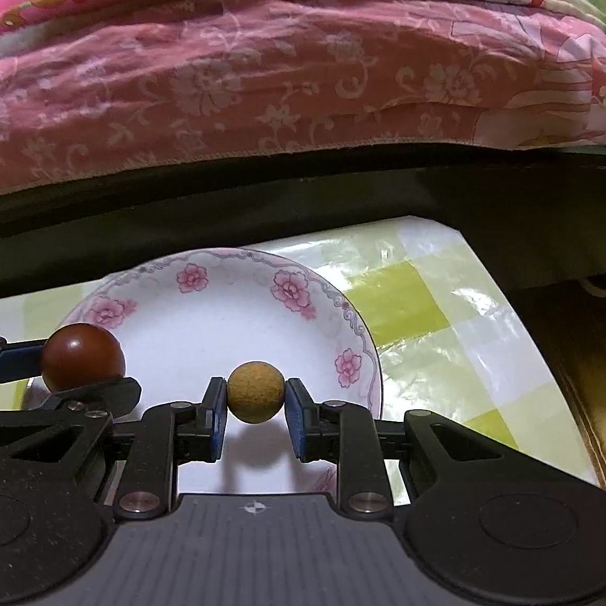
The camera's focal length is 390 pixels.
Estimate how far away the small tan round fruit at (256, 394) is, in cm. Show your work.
True size ≈ 2.3 cm
Endpoints: (256, 361), (256, 424)
Size in pixels = 424 - 361 = 63 px
Depth = focal length · true size / size in pixels = 390 · 2.3 / 63 = 14.2 cm
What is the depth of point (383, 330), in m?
0.21
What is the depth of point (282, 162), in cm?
24.8
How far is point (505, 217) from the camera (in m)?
0.27
